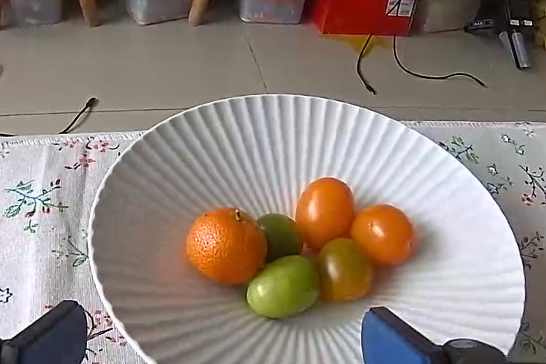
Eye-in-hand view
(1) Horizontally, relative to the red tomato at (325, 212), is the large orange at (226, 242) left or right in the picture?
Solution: left
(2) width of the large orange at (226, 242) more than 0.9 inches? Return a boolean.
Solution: true
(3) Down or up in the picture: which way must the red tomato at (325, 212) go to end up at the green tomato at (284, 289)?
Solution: down
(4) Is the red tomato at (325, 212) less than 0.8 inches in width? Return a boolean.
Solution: false
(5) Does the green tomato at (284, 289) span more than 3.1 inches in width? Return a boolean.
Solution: false
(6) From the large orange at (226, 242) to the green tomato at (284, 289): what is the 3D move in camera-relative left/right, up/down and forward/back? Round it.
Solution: 1 inch right / 1 inch down / 0 inches forward
